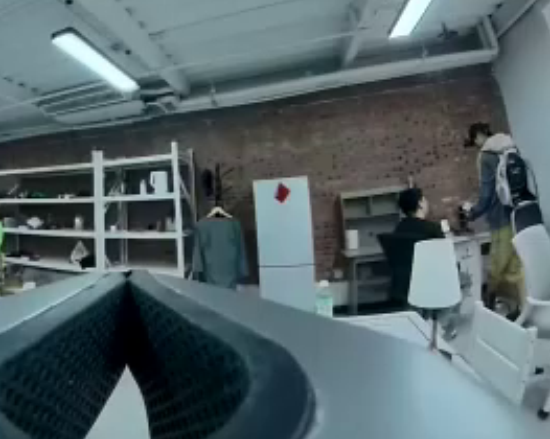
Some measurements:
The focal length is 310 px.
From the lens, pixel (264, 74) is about 3874 millimetres away.
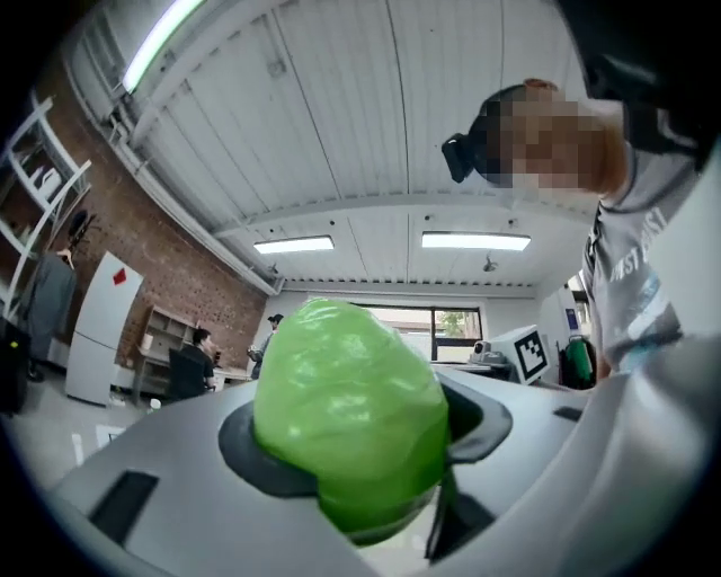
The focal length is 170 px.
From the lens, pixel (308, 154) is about 1313 millimetres away.
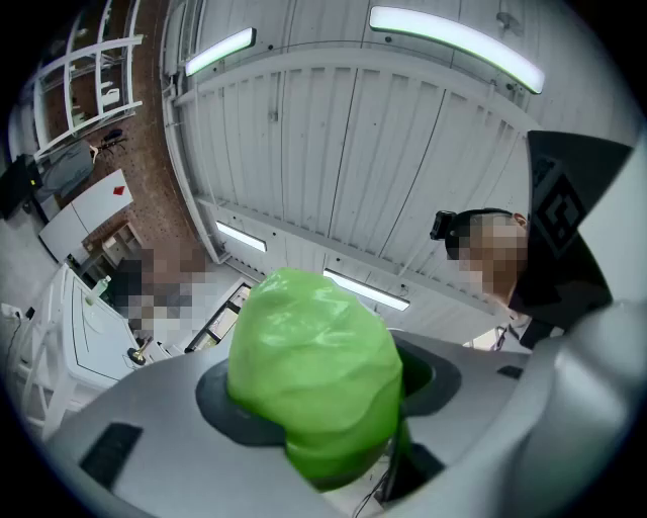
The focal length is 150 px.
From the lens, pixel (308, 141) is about 1339 millimetres away.
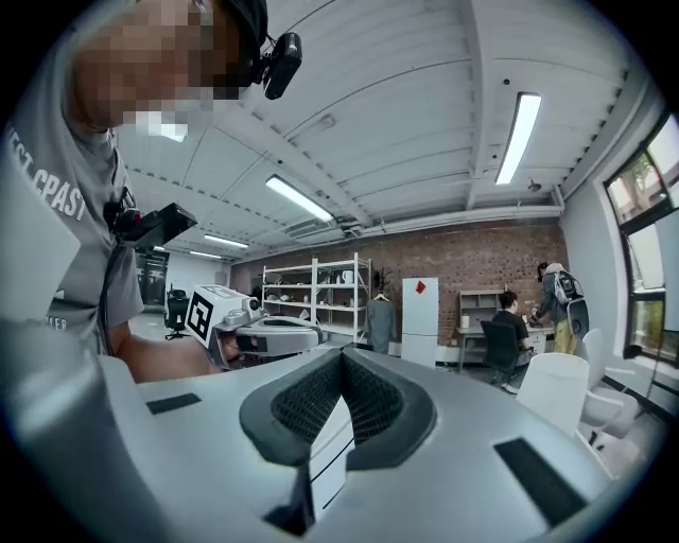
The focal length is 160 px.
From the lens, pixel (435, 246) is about 2671 millimetres away.
